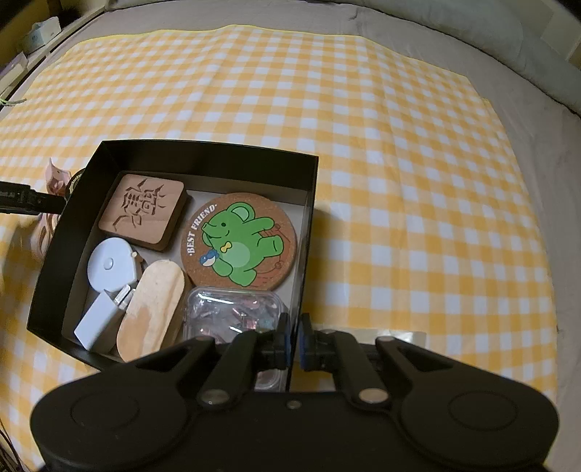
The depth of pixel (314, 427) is 4.7 cm.
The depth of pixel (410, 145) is 30.5 cm.
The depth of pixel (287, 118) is 30.0 cm.
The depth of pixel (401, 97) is 34.4 cm.
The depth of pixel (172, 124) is 28.6 cm.
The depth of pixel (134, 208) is 22.1 cm.
